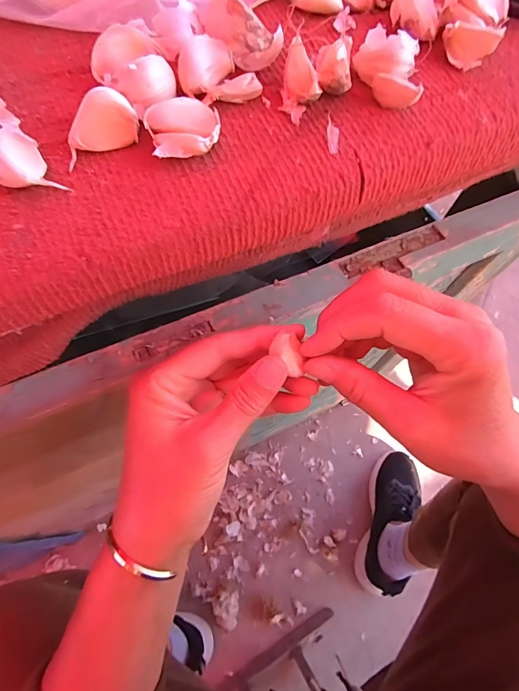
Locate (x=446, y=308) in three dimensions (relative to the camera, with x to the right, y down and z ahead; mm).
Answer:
(92, -18, 190)

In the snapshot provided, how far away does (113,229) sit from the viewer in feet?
0.531

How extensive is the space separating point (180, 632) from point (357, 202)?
2.378ft

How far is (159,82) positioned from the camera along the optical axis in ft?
0.585

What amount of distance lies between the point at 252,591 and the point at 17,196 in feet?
2.601

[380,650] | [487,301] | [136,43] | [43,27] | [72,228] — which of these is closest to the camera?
[72,228]

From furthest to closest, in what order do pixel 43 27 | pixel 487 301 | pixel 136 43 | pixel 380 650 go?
pixel 487 301 > pixel 380 650 > pixel 43 27 > pixel 136 43

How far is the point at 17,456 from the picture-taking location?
28.2 centimetres

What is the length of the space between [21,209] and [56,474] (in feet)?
0.887

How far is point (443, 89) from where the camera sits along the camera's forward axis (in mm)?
205

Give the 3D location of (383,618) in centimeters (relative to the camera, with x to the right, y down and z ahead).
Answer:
(23.6, 52.2, 73.3)

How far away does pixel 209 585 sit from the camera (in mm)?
737

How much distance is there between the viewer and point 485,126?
0.661 ft

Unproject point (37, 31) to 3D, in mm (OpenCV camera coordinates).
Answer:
(-117, -166, 203)

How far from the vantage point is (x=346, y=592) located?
74.7cm

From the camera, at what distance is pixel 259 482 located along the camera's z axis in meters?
0.816

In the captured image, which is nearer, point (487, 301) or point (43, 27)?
point (43, 27)

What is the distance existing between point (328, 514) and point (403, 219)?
59.3 centimetres

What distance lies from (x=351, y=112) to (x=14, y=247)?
6.72 inches

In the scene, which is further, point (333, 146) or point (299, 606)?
point (299, 606)

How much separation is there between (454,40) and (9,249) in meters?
0.243

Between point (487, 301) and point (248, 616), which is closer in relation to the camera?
point (248, 616)

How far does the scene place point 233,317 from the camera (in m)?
0.271
